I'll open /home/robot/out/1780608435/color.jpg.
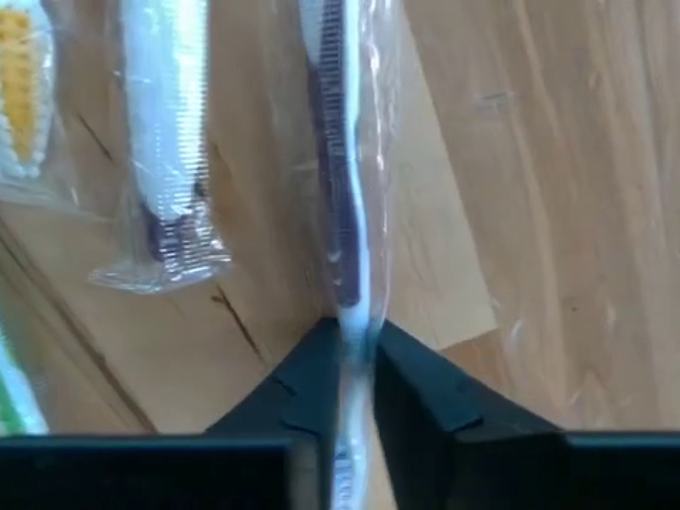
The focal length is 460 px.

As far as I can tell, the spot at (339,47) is 3 inches from the camera.
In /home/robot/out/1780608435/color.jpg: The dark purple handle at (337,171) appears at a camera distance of 3 inches.
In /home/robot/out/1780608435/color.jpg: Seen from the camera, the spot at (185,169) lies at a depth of 3 inches.
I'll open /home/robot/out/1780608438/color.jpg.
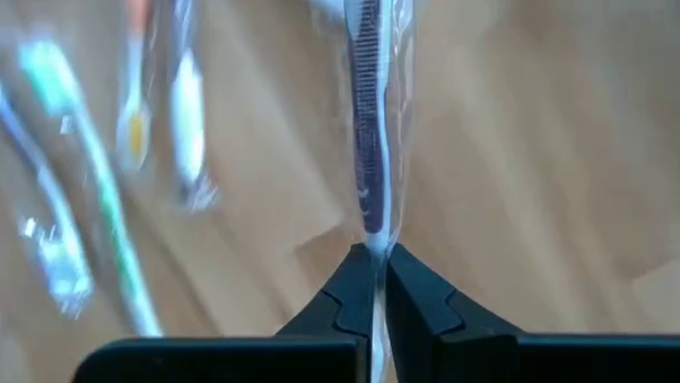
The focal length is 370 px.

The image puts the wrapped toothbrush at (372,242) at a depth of 4 inches.
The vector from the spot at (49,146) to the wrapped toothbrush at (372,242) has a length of 7 inches.
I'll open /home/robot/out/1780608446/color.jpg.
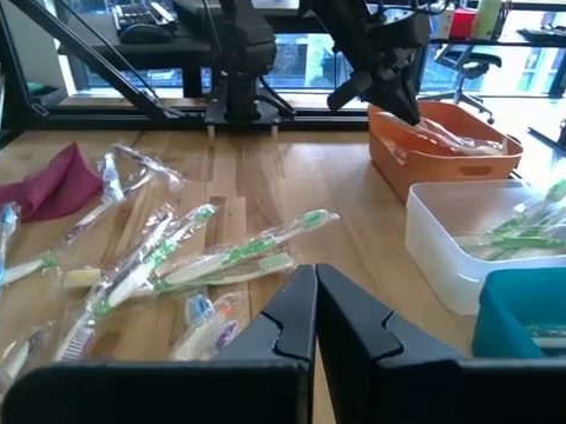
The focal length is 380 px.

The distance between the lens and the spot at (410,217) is 15 inches.
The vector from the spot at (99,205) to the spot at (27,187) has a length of 3 inches.
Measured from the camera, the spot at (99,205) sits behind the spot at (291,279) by 13 inches.
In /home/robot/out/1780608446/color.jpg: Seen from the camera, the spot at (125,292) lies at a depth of 12 inches.
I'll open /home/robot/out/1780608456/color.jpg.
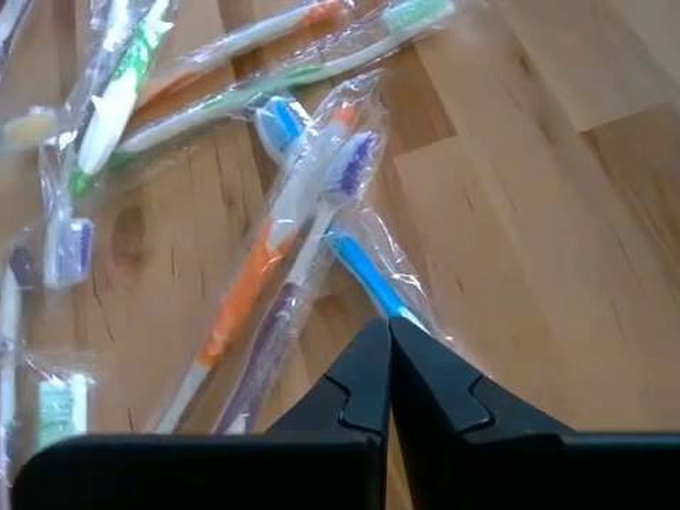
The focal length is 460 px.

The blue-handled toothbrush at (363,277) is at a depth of 7 inches.
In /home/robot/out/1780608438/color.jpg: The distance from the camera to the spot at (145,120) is 7 inches.
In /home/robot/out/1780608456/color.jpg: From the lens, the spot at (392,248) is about 7 inches away.
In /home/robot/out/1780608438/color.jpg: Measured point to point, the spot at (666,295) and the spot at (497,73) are 6 inches apart.
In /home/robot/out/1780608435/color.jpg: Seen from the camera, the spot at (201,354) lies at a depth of 4 inches.
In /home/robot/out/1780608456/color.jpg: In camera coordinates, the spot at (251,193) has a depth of 8 inches.
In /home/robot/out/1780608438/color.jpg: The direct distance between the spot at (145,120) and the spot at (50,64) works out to 2 inches.
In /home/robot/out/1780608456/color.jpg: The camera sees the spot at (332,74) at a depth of 9 inches.
